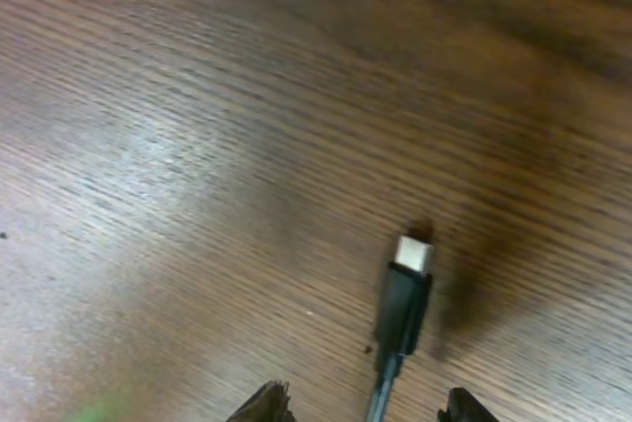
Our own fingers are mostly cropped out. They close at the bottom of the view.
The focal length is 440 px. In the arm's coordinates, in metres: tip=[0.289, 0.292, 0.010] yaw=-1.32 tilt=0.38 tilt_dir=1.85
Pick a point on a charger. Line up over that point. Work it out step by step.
Charger: pixel (400, 307)
Going straight down, the gripper lands at: (392, 361)
Error right in the image ~ 0.002 m
Error up in the image ~ 0.017 m
Image right, in the arm's axes = (cos(yaw), sin(yaw)) = (cos(-1.32), sin(-1.32)) = (0.248, -0.969)
Image up, in the arm's axes = (-sin(yaw), cos(yaw)) = (0.969, 0.248)
Move = error right * image right + error up * image up = 0.002 * (0.248, -0.969) + 0.017 * (0.969, 0.248) = (0.017, 0.002) m
New position = tip + move = (0.289, 0.292) + (0.017, 0.002) = (0.306, 0.294) m
Length of the move = sqrt(0.017**2 + 0.002**2) = 0.017 m
Lined up to begin with (within 0.02 m)? 0.017 < 0.02, so yes
